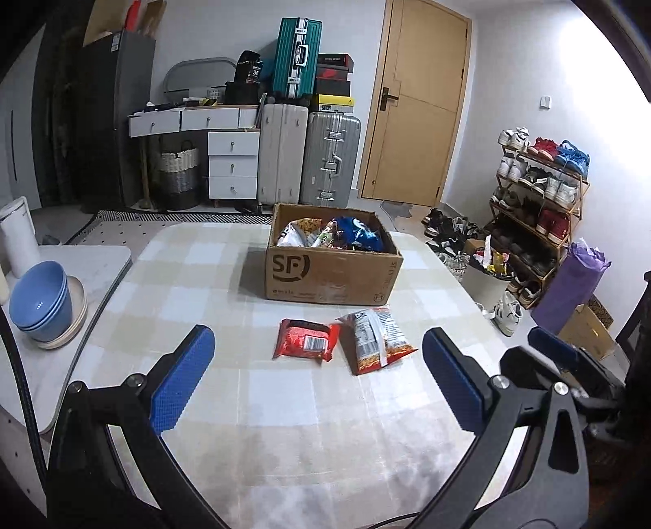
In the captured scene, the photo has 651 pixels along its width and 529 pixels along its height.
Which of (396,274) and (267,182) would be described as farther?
(267,182)

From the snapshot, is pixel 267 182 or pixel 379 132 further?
pixel 379 132

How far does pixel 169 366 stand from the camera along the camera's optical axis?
0.074 meters

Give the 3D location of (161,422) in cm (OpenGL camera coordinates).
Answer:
(-5.2, -5.4, -5.6)

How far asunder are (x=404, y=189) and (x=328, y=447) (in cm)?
281.3

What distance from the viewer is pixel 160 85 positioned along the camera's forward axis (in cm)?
152.0

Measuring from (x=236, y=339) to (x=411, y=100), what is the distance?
2.722m

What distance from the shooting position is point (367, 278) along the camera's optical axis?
406mm

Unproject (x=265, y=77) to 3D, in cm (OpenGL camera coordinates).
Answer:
(-46.7, 155.3, -170.6)

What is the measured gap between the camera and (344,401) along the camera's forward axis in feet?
0.919

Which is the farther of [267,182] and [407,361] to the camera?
[267,182]

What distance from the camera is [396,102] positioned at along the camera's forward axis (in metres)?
2.113

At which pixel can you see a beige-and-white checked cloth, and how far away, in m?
[204,293], 0.427 m

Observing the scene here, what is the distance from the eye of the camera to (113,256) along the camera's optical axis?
59.3cm

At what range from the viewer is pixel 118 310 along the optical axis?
0.332 m

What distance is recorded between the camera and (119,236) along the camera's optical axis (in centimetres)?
144.8

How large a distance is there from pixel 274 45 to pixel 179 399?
96.22 inches

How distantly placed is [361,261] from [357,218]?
17.1 cm
